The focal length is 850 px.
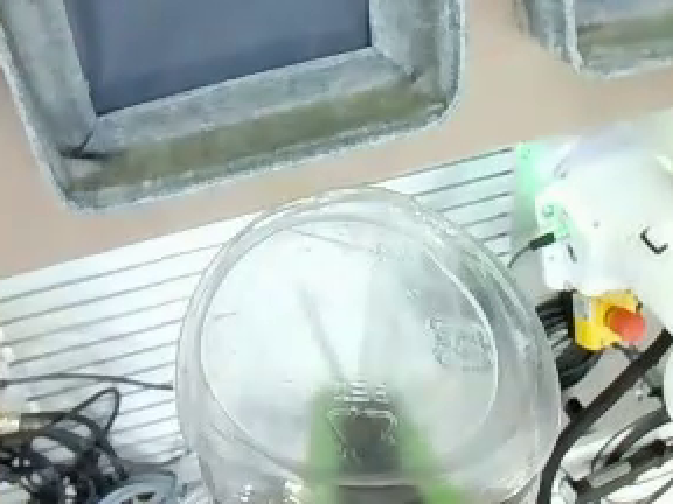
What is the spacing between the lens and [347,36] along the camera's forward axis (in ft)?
1.96

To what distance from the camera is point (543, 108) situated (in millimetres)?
697

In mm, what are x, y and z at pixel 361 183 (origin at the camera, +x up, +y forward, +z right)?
(56, 687, 20)

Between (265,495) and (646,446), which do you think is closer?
(265,495)

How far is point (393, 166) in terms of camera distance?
69.0cm

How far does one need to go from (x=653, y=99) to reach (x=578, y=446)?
0.61m

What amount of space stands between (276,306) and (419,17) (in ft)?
1.62

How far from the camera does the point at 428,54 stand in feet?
1.92

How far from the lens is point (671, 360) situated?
2.315ft

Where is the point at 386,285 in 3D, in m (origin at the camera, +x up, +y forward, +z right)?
(-0.005, 0.115, 0.007)

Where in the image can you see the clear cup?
[358, 358]

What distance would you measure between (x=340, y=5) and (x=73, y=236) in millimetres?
269

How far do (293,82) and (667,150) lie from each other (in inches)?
21.94

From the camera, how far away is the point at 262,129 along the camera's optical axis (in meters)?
0.59

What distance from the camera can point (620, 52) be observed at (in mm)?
603

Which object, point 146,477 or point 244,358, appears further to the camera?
point 146,477

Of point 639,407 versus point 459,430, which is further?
point 639,407

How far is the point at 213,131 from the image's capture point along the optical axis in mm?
597
